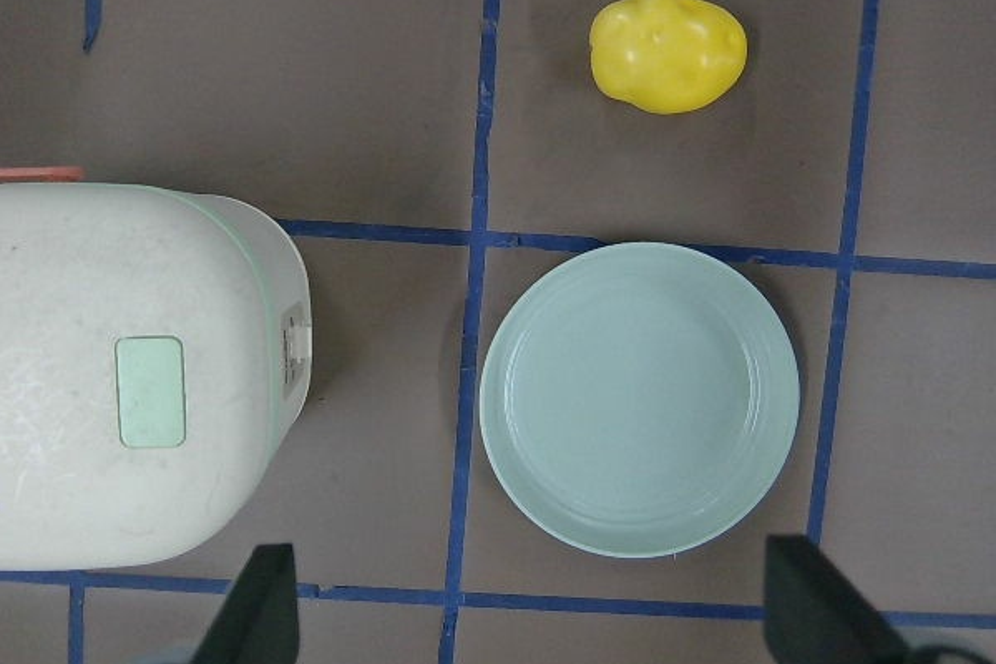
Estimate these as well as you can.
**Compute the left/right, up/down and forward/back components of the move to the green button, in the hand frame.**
13.9 cm left, 1.2 cm up and 14.8 cm forward, gripper frame.

